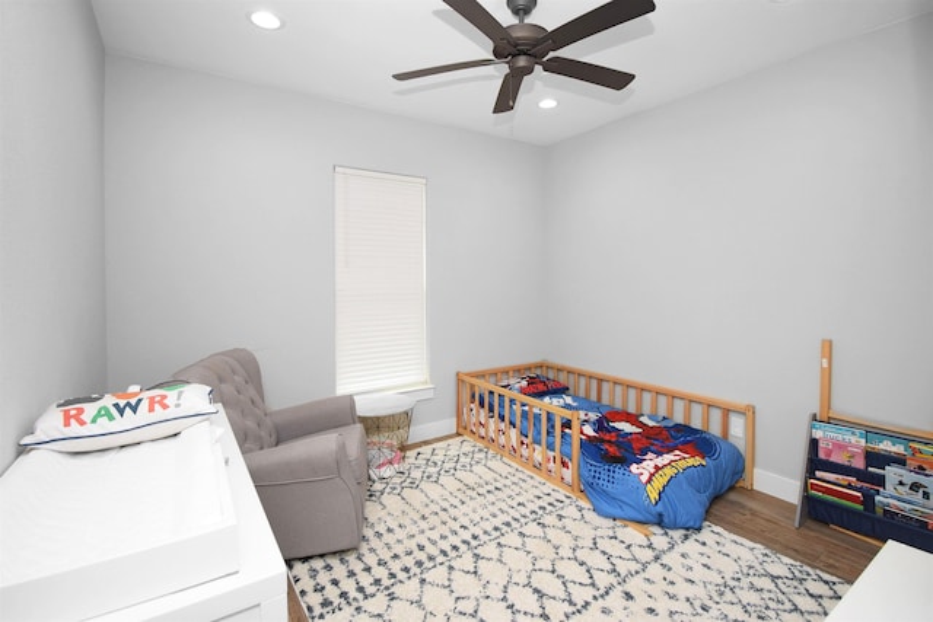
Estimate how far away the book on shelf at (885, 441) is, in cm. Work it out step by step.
Edges: (866, 439), (909, 447)
Physical span ≈ 21.6 cm
Apparent span = sqrt((909 - 866)^2 + (447 - 439)^2) = 44 px
Focal length ≈ 430 px
Distance from the camera = focal length * physical span / apparent span = 430 * 21.6 / 44 = 211.1 cm
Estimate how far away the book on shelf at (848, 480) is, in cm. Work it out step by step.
Edges: (815, 475), (882, 488)
Physical span ≈ 36.1 cm
Apparent span = sqrt((882 - 815)^2 + (488 - 475)^2) = 68 px
Distance from the camera = focal length * physical span / apparent span = 430 * 36.1 / 68 = 228.3 cm
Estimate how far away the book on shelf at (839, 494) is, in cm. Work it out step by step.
Edges: (806, 485), (863, 502)
Physical span ≈ 30.7 cm
Apparent span = sqrt((863 - 806)^2 + (502 - 485)^2) = 59 px
Distance from the camera = focal length * physical span / apparent span = 430 * 30.7 / 59 = 223.7 cm
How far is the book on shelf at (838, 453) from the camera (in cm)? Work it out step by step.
Edges: (817, 447), (865, 457)
Physical span ≈ 25.9 cm
Apparent span = sqrt((865 - 817)^2 + (457 - 447)^2) = 49 px
Distance from the camera = focal length * physical span / apparent span = 430 * 25.9 / 49 = 227.3 cm
